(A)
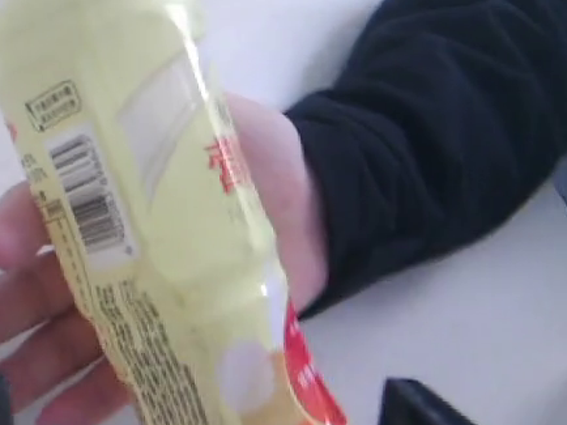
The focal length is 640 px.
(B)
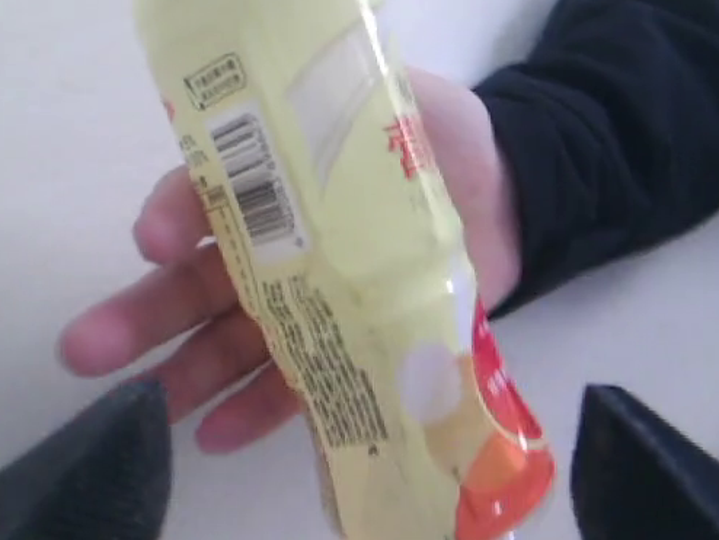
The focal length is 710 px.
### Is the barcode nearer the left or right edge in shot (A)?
left

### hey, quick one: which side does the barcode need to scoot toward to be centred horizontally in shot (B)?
right

